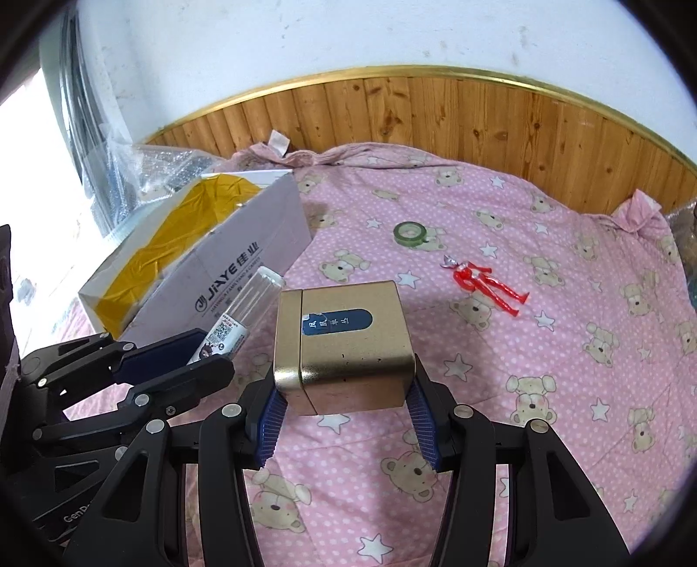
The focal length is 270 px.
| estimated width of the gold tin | 5 centimetres. |
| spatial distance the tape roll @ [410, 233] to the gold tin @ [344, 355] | 32 centimetres. |
